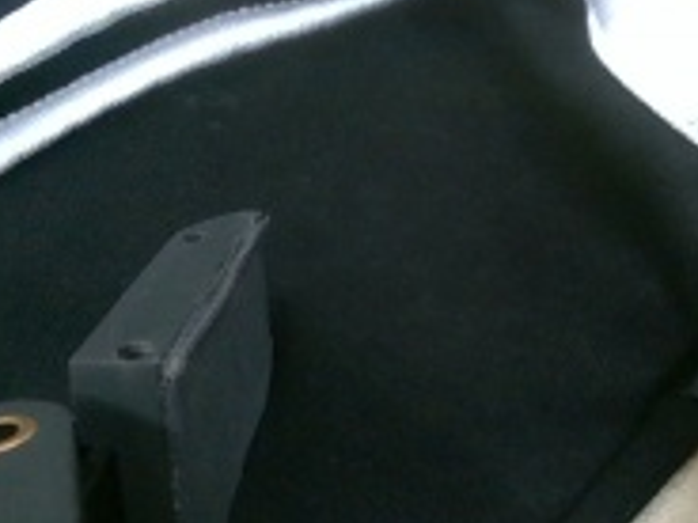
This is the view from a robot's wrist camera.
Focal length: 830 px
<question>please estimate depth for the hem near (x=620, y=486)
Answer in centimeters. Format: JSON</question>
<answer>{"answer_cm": 8.7}</answer>
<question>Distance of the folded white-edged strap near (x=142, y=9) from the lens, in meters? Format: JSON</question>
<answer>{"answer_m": 0.133}</answer>
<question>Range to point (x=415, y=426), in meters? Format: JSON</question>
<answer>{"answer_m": 0.092}</answer>
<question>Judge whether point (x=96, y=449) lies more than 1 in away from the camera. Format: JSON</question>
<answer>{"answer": true}</answer>
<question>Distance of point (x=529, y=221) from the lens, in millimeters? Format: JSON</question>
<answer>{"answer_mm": 107}</answer>
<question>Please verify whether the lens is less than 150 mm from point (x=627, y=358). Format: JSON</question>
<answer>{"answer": true}</answer>
